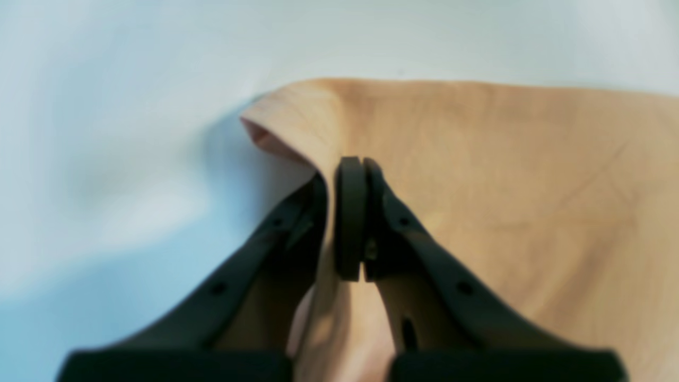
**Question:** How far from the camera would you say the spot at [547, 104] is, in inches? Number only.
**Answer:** 6.5

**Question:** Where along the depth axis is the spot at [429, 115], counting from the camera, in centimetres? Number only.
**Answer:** 14.4

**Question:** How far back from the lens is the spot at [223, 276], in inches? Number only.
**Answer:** 2.6

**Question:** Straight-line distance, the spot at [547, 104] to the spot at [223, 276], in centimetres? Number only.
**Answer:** 18.9

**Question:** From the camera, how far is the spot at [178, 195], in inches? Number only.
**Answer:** 4.3

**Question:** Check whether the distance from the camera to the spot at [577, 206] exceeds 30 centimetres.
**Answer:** No.

